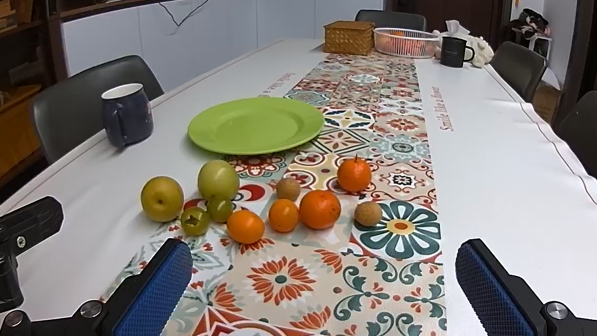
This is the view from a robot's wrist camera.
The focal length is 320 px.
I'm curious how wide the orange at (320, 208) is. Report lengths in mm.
39 millimeters
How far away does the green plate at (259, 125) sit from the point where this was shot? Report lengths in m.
0.530 meters
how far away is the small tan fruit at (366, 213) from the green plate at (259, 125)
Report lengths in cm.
28.2 centimeters
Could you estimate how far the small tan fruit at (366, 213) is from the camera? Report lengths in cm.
31.2 centimeters
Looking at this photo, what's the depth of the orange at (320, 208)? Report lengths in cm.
30.3 centimeters
